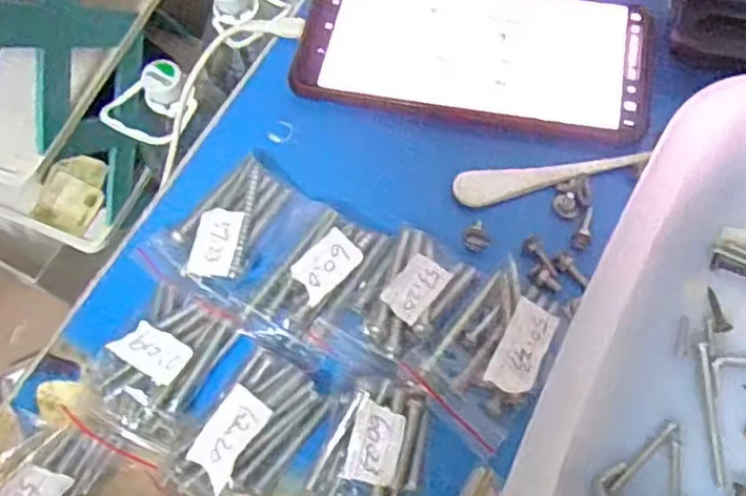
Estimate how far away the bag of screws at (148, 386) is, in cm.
27.2
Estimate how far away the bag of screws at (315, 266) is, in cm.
29.1
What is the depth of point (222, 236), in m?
0.289
